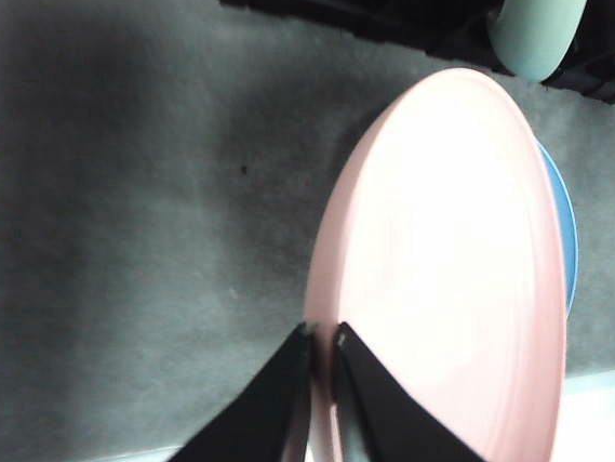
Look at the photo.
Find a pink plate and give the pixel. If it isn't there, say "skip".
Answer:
(445, 275)
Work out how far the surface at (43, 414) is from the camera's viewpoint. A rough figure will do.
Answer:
Estimated at 242 mm.
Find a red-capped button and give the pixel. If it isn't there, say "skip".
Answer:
skip
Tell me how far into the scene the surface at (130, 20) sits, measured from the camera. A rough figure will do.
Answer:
That's 271 mm.
